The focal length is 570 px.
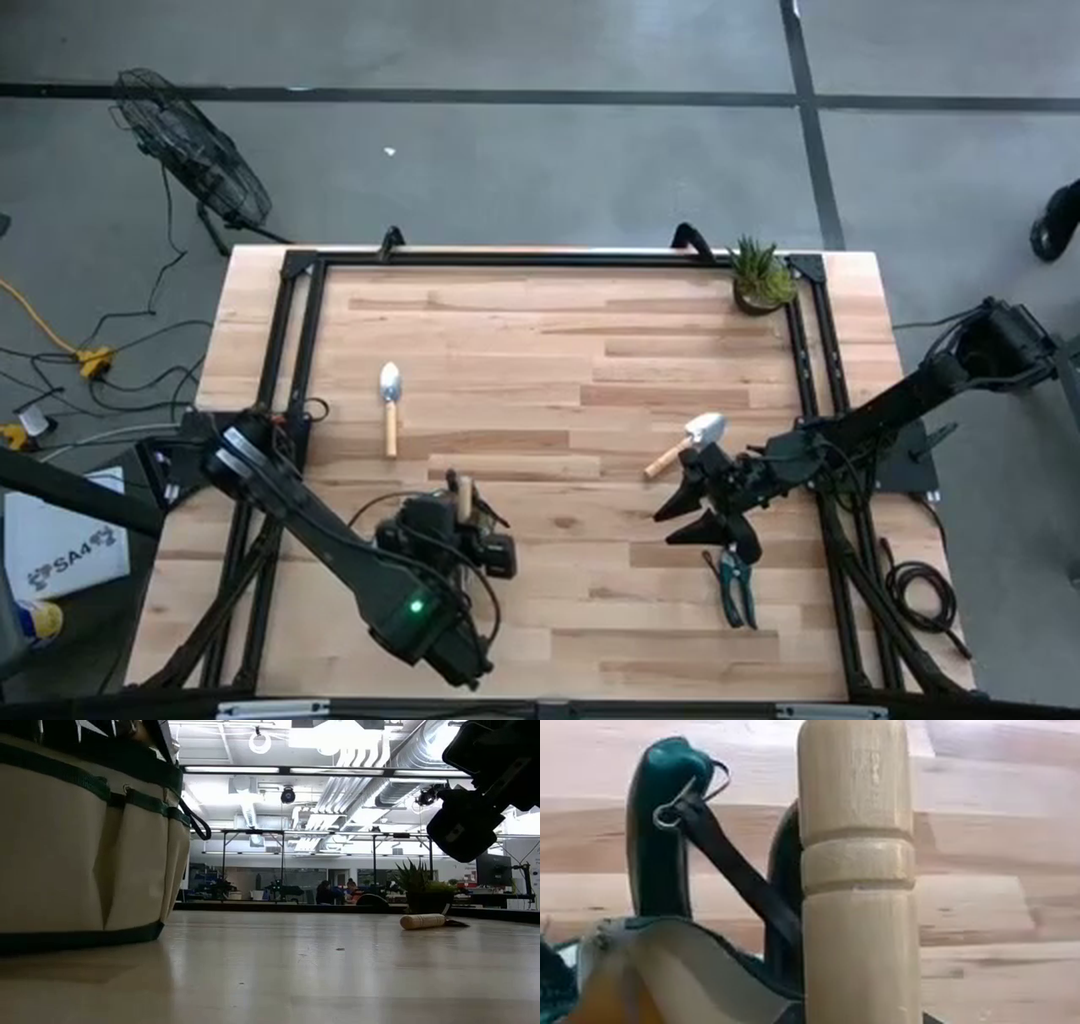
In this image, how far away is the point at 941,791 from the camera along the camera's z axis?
1.219 feet

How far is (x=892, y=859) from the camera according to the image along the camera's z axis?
0.278 feet

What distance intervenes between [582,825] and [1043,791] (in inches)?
11.66

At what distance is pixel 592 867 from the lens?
0.909 feet

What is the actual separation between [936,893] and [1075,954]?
9.1 cm

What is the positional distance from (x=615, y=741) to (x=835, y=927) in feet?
0.899

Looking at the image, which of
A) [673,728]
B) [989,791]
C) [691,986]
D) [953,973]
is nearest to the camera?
[691,986]

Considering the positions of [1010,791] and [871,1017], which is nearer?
[871,1017]

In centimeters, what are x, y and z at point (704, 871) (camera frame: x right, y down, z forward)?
(-5.4, 0.0, 29.4)

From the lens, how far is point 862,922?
0.268 ft

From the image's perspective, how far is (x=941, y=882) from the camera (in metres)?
0.333

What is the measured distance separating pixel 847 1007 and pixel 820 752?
3.8 cm

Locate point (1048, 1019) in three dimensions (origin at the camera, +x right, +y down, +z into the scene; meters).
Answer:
(0.130, 0.080, 0.305)

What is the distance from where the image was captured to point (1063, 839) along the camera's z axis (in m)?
0.380

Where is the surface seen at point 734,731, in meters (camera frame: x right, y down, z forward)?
(-0.045, -0.082, 0.349)

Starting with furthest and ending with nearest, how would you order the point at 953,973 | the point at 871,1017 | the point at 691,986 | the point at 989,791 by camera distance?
the point at 989,791 > the point at 953,973 > the point at 691,986 > the point at 871,1017

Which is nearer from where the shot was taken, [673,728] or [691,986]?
[691,986]

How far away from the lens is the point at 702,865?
0.968 feet

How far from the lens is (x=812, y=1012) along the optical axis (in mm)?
82

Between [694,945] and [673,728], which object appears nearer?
[694,945]

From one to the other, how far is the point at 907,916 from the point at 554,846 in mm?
238

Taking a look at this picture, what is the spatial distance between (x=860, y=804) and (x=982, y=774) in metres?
0.328

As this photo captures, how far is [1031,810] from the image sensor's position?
1.264 ft
